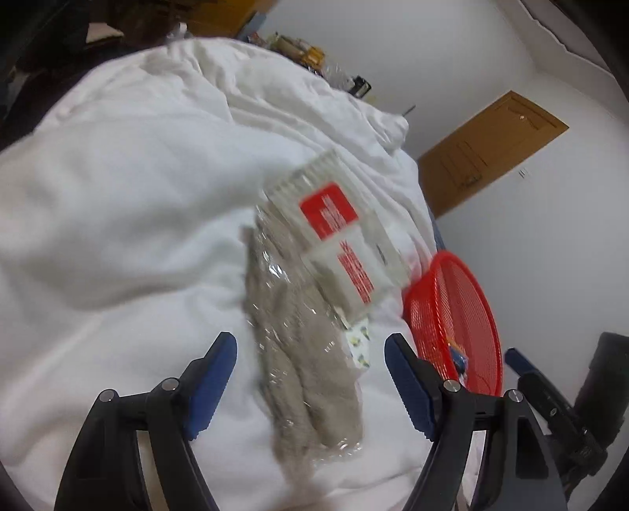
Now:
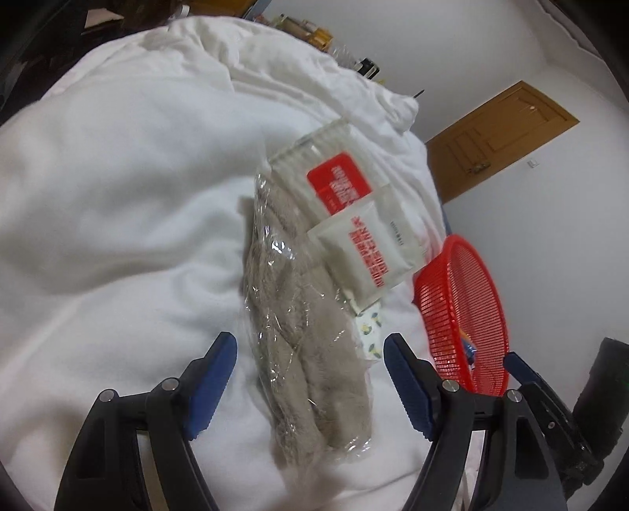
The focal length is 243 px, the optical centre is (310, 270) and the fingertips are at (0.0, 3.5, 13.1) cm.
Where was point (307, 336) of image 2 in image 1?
[302, 347]
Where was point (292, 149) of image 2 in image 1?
[286, 181]
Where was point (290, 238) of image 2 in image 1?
[285, 262]
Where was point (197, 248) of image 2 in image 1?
[205, 272]
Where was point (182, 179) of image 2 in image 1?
[191, 210]
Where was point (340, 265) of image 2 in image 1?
[330, 285]
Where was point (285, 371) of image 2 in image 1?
[283, 375]
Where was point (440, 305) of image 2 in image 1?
[429, 318]
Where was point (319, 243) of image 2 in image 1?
[311, 265]
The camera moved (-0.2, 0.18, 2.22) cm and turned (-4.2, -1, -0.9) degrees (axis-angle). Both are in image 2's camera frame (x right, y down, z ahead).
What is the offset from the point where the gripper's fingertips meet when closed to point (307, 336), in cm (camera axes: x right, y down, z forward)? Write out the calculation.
Match in image 1: (302, 347)
Lens distortion: small
With the camera's turn undone = (302, 347) rotated by (4.2, 1, 0.9) degrees = (305, 328)
Shift in y = 328 - 336 = -8 px, too small to triangulate
Estimated depth ~ 13.1 cm
Right of the camera = (x - centre x) * depth / focal length = (307 - 310) * 13.1 / 243 = -0.2 cm
Down from the camera = (y - centre y) * depth / focal length = (336 - 270) * 13.1 / 243 = 3.6 cm
From the fingertips = (right, down, depth) - fingertips = (-0.2, 3.6, 13.1) - (0.0, 3.5, 13.1) = (-0.2, 0.1, 0.0) cm
Between the fingers? yes
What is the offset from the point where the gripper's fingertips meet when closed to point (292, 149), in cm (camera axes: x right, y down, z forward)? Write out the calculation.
Match in image 1: (286, 181)
Lens distortion: too large to triangulate
Estimated depth ~ 17.5 cm
Right of the camera ~ -1.5 cm
Down from the camera ~ -9.7 cm
From the fingertips = (right, down, depth) - fingertips = (-1.5, -9.7, 17.5) - (0.0, 3.5, 13.1) = (-1.5, -13.2, 4.4) cm
Between the fingers? no
